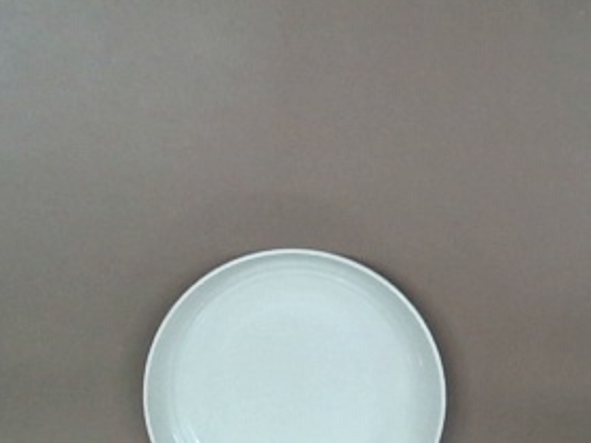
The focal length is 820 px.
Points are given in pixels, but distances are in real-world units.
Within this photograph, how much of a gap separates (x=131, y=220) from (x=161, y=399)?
122 mm

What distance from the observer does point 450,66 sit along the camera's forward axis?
52.7cm

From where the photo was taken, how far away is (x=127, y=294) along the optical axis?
568 millimetres

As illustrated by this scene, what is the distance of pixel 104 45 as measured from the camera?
553 millimetres

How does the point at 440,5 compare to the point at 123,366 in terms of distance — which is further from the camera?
the point at 123,366

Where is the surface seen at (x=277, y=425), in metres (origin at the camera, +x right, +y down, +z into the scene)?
(-0.011, 0.138, 0.559)

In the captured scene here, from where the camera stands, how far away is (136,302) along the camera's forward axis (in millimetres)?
568

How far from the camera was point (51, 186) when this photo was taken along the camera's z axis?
56.7cm

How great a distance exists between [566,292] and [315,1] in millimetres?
254

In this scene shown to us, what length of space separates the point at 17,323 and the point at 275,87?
0.241 m

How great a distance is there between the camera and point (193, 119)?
1.806 ft

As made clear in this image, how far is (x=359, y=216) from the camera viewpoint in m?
0.543

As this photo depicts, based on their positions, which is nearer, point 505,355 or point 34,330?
point 505,355

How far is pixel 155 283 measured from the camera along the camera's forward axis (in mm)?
565

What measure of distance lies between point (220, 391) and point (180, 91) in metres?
0.203

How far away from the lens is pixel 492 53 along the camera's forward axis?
523 millimetres

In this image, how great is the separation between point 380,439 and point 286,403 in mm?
68

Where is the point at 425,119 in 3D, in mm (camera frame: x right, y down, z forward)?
(86, -67, 532)

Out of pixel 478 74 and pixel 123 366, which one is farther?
pixel 123 366

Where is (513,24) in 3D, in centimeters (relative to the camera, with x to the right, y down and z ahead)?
(14.2, -12.8, 52.0)

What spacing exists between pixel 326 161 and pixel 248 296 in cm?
10.4
